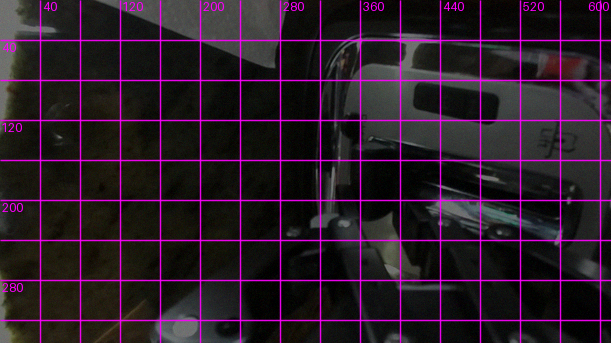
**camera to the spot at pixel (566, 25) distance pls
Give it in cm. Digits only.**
12.9

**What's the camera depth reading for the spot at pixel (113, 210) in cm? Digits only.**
17.2

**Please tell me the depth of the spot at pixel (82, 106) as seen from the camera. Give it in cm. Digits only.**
15.3

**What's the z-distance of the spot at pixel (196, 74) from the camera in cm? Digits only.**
18.1

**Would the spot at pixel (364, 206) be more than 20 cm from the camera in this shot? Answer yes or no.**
no

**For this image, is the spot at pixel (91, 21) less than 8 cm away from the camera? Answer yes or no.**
no

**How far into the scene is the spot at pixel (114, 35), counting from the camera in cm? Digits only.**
15.4

